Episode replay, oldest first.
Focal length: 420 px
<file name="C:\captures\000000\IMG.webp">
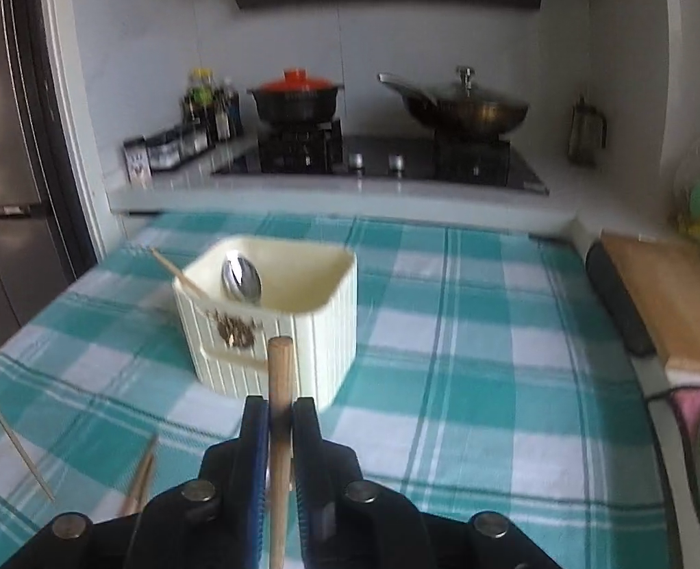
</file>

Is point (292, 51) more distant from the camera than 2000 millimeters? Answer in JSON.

{"answer": false}

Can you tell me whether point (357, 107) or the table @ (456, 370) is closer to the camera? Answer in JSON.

{"answer": "table @ (456, 370)"}

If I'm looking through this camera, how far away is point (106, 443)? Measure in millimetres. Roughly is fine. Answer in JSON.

{"answer_mm": 357}

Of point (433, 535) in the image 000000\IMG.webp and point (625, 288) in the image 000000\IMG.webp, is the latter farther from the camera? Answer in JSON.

{"answer": true}

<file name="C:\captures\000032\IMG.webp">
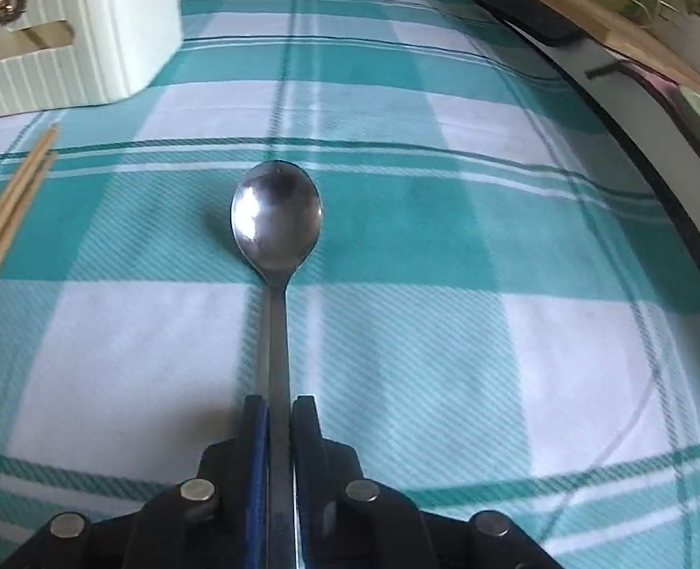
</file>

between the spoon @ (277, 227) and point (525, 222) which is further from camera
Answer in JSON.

{"answer": "point (525, 222)"}

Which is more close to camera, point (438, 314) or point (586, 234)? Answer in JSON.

{"answer": "point (438, 314)"}

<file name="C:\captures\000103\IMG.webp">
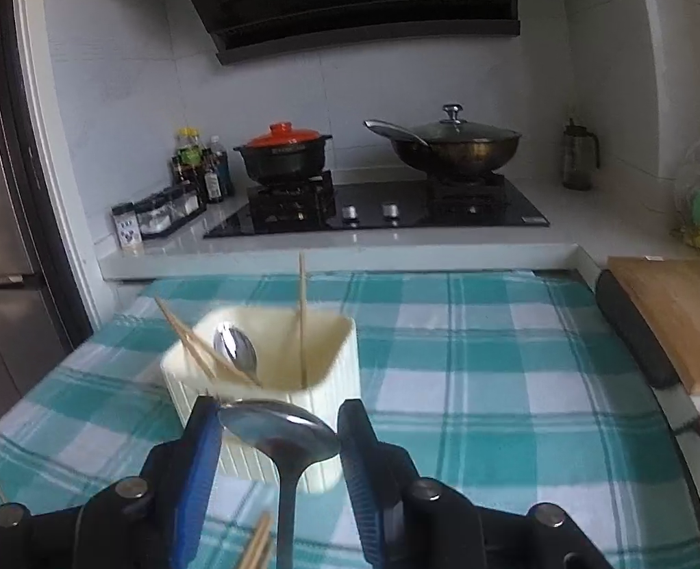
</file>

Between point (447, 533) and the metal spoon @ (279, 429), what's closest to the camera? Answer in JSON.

{"answer": "point (447, 533)"}

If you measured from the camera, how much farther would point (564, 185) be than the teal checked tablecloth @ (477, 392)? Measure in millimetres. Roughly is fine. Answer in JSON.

{"answer_mm": 612}

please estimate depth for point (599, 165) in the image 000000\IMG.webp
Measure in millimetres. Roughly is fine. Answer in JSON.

{"answer_mm": 1020}

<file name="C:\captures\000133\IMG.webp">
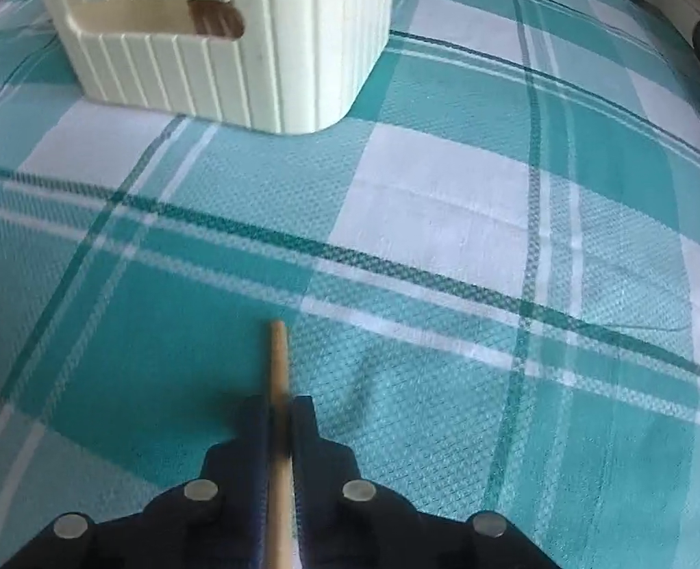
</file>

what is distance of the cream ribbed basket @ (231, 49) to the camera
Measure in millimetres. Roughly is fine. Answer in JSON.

{"answer_mm": 141}

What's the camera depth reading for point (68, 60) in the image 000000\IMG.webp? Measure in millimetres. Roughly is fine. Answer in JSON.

{"answer_mm": 672}

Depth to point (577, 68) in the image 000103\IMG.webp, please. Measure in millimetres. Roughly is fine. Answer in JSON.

{"answer_mm": 993}

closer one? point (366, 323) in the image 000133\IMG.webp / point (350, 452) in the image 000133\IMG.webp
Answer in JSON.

{"answer": "point (350, 452) in the image 000133\\IMG.webp"}

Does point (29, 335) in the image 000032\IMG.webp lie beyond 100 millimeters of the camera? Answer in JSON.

{"answer": true}

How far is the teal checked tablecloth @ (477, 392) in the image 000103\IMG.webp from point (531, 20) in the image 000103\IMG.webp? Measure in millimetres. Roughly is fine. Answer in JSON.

{"answer_mm": 1124}

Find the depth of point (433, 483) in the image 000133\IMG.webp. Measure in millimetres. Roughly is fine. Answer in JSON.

{"answer_mm": 119}

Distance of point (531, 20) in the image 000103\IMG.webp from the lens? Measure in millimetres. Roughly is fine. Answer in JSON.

{"answer_mm": 993}

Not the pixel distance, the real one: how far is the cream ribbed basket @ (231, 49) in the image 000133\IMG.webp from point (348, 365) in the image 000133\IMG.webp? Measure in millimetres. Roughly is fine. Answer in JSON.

{"answer_mm": 126}

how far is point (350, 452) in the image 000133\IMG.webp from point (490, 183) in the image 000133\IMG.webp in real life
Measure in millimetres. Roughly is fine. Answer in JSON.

{"answer_mm": 133}

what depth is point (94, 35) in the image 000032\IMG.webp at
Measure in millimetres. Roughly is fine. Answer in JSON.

{"answer_mm": 187}

